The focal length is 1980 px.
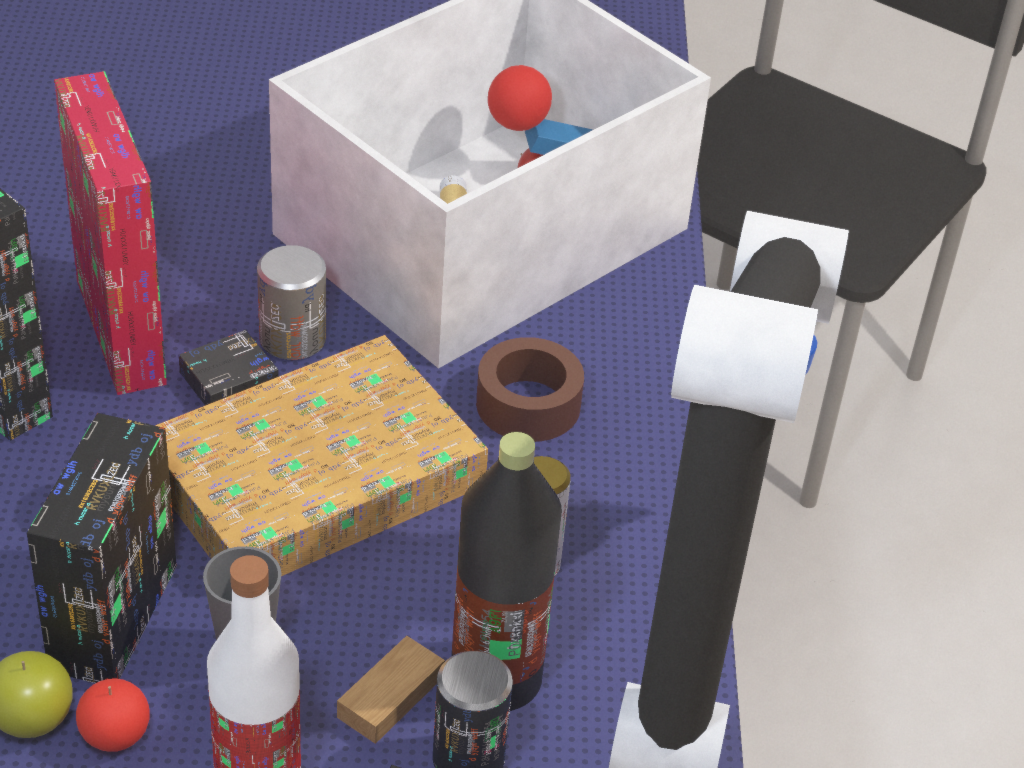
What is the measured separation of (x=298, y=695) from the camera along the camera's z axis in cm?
166.6

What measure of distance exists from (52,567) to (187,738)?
0.674ft

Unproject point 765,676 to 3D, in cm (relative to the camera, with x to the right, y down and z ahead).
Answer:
(37.1, 42.8, 289.2)

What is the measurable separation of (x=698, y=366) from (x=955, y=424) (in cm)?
203.2

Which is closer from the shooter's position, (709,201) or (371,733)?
(371,733)

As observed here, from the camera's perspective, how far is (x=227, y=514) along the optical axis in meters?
1.937

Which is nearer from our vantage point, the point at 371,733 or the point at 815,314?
the point at 815,314

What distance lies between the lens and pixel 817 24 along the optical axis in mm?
4184

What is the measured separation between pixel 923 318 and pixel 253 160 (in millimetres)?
1328

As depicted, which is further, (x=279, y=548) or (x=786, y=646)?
(x=786, y=646)

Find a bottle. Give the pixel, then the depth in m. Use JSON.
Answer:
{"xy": [254, 680], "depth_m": 1.610}

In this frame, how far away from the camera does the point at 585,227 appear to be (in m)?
2.241

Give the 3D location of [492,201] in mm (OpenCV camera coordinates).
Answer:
(-21, -193, 2087)

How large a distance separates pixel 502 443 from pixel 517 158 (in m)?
0.873

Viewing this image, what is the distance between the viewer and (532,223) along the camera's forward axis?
2162 mm

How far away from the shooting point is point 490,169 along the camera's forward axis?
8.064 feet

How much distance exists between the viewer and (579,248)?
2.257 meters

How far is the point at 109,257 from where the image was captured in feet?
6.558
